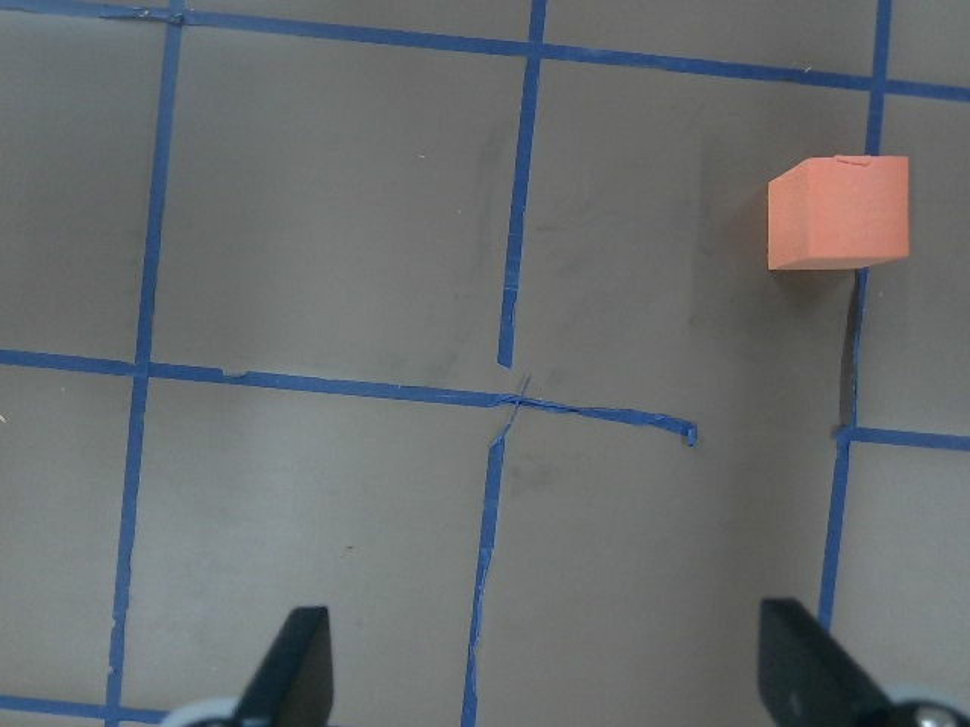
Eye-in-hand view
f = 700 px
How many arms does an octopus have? An octopus has eight arms.
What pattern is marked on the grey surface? The grey surface is marked with a grid of crossing lines.
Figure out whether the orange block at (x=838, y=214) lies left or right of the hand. right
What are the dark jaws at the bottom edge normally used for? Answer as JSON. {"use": "gripping and holding objects"}
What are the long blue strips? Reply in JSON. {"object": "tape"}
